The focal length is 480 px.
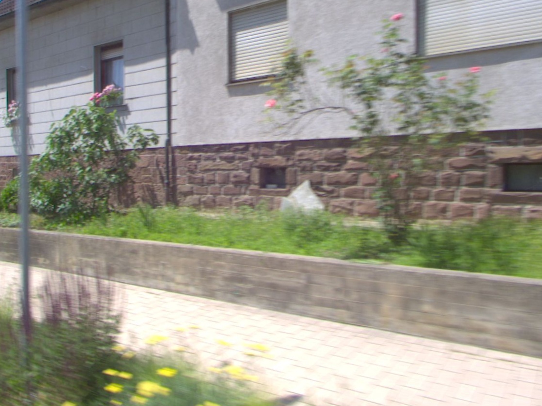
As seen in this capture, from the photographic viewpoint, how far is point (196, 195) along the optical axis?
363 inches

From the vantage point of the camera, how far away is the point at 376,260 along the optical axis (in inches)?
196

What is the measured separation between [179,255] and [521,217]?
433cm

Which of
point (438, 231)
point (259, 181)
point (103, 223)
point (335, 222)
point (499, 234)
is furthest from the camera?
point (259, 181)

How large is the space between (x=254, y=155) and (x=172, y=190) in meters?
2.11

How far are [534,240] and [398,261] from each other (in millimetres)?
1284

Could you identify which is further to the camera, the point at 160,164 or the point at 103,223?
the point at 160,164

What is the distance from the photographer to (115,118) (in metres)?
9.78

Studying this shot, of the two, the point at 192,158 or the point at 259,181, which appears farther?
the point at 192,158

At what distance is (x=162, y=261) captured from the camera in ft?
19.6

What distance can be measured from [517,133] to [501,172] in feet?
1.68

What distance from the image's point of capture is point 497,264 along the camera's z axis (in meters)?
4.58

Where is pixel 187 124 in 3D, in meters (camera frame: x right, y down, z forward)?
(-1.66, -1.48, 9.22)

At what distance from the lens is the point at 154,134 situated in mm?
9432

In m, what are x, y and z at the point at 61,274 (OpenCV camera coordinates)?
(-3.17, 1.04, 7.01)

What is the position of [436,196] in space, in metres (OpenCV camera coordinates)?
(2.28, -0.08, 6.79)

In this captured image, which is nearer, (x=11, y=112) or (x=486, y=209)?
(x=486, y=209)

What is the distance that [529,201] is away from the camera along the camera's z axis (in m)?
6.21

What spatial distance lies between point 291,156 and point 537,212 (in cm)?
360

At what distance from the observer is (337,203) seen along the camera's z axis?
7628 mm

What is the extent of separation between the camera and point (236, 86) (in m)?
8.52

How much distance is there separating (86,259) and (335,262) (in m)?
3.92

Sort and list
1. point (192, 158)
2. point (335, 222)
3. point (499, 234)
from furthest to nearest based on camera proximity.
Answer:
1. point (192, 158)
2. point (335, 222)
3. point (499, 234)
